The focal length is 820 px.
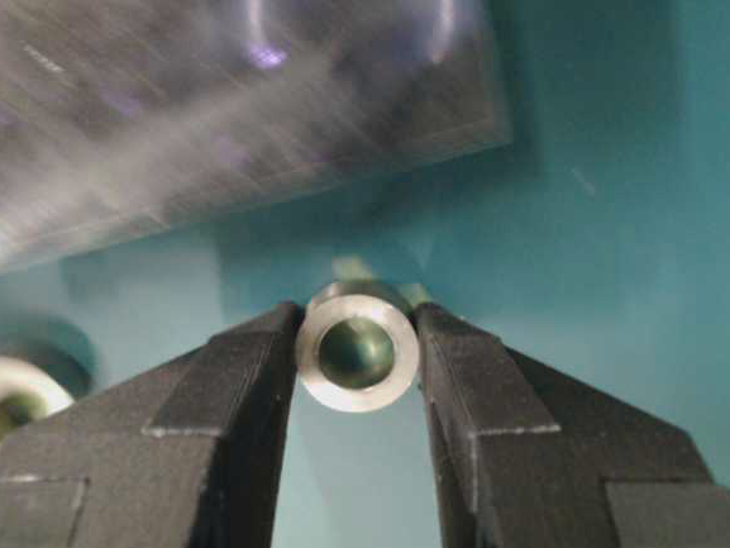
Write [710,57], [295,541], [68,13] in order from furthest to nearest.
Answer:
[295,541], [710,57], [68,13]

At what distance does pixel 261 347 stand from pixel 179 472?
40 mm

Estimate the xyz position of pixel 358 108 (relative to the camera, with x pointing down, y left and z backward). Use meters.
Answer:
(-0.027, 0.001, -0.133)

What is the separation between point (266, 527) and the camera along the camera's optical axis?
0.433 ft

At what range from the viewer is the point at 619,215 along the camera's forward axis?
0.168 meters

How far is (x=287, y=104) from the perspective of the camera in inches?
5.22

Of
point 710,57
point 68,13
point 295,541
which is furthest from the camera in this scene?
point 295,541

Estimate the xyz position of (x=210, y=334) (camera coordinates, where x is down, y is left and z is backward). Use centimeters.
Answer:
(1.3, 3.2, -17.2)

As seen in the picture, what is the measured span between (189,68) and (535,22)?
6.6 cm

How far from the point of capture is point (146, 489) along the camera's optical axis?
0.080 metres

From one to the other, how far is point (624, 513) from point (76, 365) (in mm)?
127

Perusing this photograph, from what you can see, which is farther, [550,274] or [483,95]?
[550,274]

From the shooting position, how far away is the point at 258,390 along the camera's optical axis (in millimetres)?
116

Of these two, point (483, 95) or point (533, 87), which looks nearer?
point (483, 95)

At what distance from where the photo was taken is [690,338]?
0.177 meters

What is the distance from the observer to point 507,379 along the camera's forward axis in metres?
0.107

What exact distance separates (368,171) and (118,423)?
0.084m

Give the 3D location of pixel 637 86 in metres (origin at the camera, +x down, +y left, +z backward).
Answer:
(-0.036, -0.052, -0.159)

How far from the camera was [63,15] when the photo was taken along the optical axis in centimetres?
12.7

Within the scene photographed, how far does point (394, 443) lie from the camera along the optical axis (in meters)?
0.183

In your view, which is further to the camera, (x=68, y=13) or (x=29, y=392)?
(x=29, y=392)
